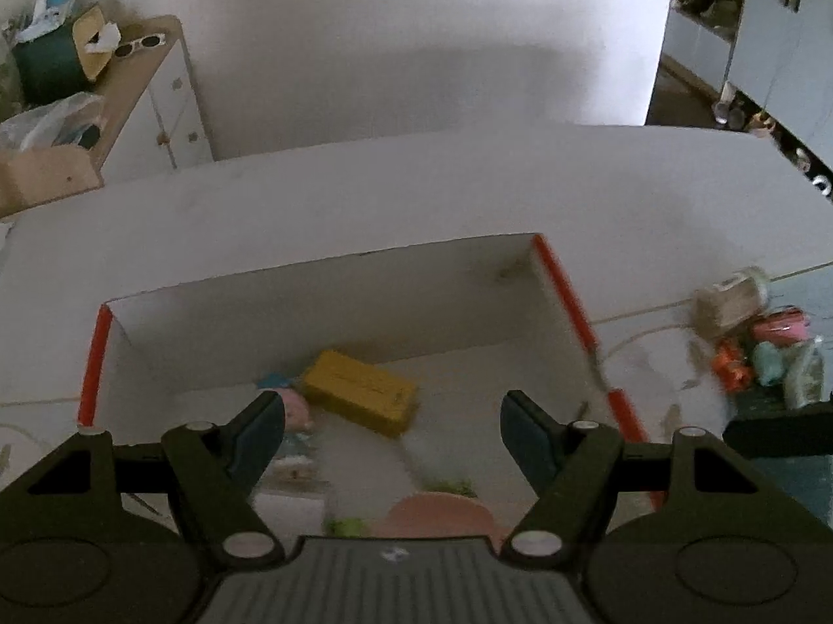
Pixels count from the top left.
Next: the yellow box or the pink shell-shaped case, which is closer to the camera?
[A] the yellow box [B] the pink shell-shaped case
B
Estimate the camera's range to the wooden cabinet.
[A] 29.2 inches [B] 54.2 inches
A
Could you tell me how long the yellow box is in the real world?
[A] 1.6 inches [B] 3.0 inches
B
